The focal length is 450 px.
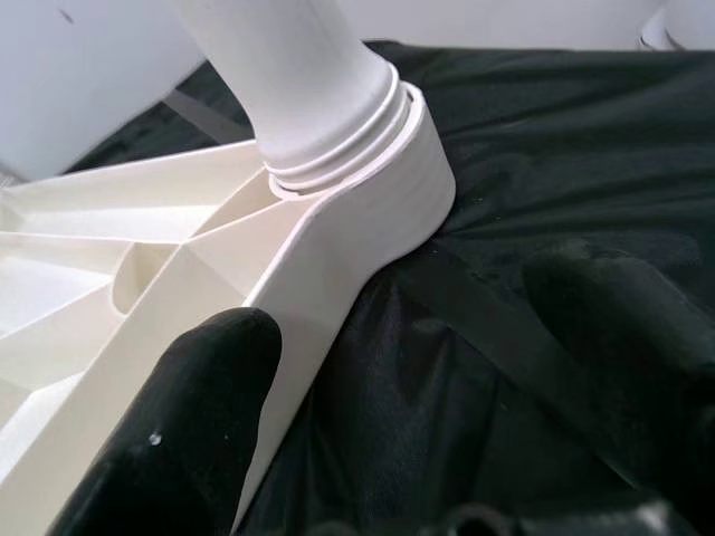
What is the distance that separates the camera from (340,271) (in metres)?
0.127

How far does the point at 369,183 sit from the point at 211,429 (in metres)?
0.082

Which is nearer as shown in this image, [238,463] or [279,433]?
[238,463]

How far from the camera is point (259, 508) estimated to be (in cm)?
11.5

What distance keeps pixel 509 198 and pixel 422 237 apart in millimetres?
31

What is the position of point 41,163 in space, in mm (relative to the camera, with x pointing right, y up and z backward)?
(-335, 105, -476)

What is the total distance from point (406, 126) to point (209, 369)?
9.2 centimetres

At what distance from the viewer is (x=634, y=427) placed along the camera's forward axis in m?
0.068

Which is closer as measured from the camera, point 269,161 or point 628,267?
point 628,267

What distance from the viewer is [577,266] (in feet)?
0.266

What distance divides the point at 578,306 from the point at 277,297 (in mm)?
65

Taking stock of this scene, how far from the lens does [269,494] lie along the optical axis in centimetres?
11.7

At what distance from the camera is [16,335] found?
176 mm

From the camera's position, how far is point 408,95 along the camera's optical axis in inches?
5.51

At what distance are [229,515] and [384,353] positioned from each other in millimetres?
69

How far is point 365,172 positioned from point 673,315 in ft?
0.277

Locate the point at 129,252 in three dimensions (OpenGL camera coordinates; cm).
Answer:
(-9.1, 0.4, -17.9)

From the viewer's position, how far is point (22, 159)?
0.467m

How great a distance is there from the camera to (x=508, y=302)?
0.126 metres

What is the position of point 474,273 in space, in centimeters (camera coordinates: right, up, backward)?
(3.5, -0.3, -13.8)

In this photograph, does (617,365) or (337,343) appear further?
(337,343)
